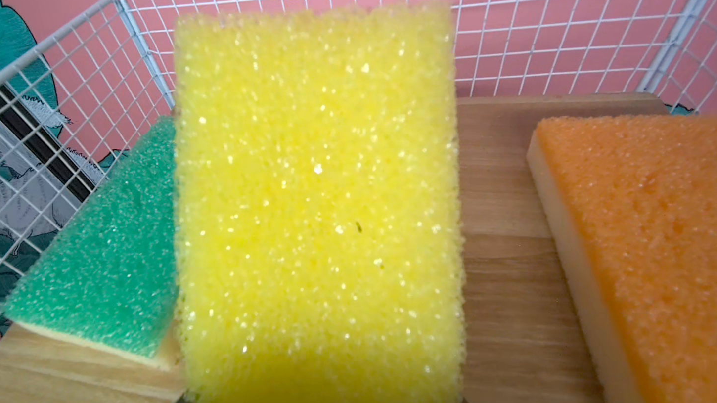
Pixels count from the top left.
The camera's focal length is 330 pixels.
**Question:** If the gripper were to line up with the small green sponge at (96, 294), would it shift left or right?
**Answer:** Left.

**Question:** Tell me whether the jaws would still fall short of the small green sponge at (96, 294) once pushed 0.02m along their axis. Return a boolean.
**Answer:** True

